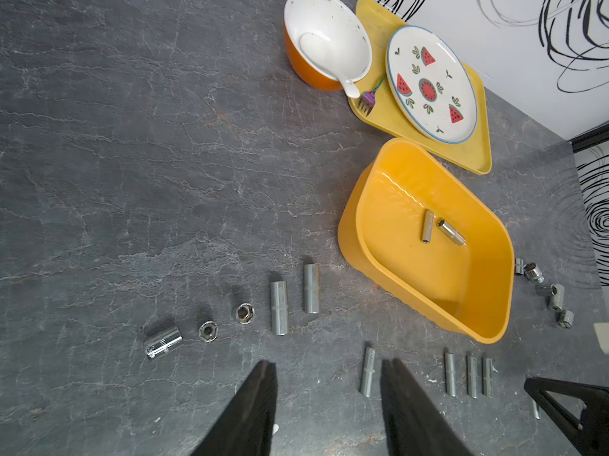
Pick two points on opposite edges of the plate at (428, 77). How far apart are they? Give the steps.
True span ≈ 20.6 cm
Edge pixels: (400, 28), (460, 142)
Apparent span = √((460 − 400)² + (142 − 28)²) = 129 px
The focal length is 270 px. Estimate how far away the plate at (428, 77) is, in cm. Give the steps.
Distance = focal length × true span / apparent span = 270 × 20.6 / 129 = 43.1 cm
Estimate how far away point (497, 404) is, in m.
0.38
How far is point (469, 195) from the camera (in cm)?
35.9
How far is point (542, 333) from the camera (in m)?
0.47
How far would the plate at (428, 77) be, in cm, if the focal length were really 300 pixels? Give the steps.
Distance = focal length × true span / apparent span = 300 × 20.6 / 129 = 47.9 cm
